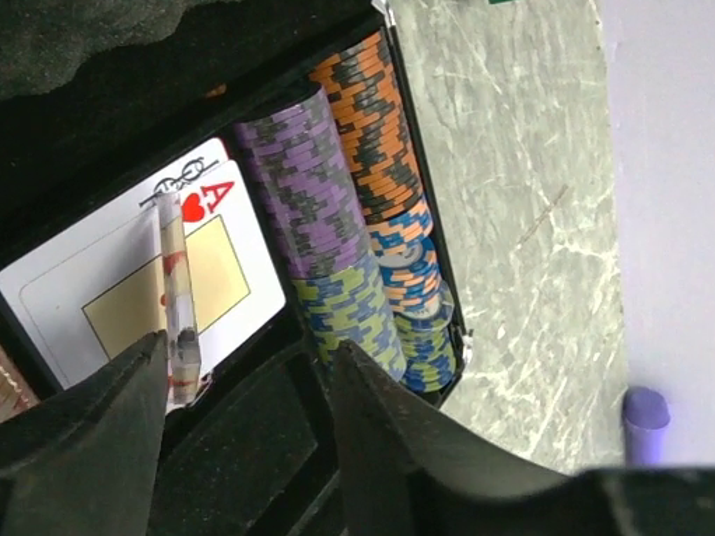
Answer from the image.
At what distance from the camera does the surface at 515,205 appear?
Roughly 0.472 m.

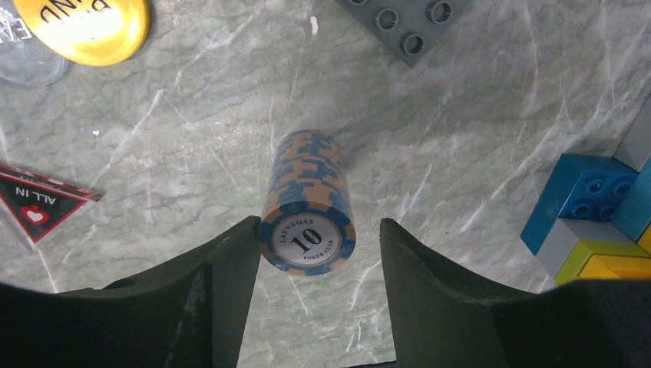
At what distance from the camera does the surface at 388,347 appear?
Roughly 0.287 m.

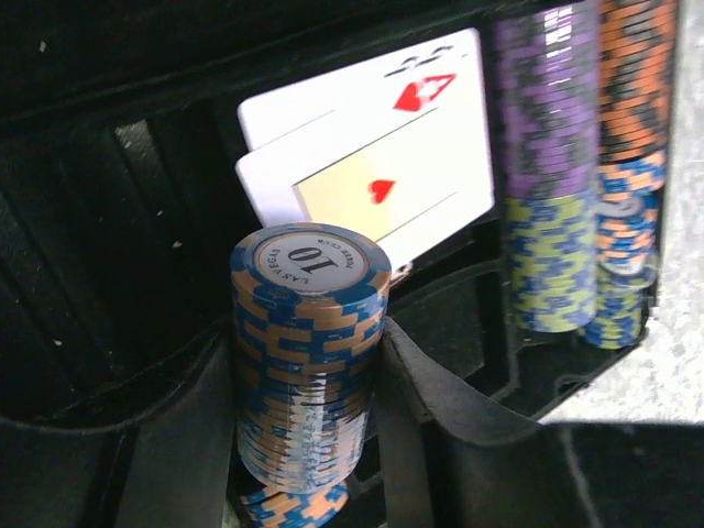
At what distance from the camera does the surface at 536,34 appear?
Roughly 0.163 m.

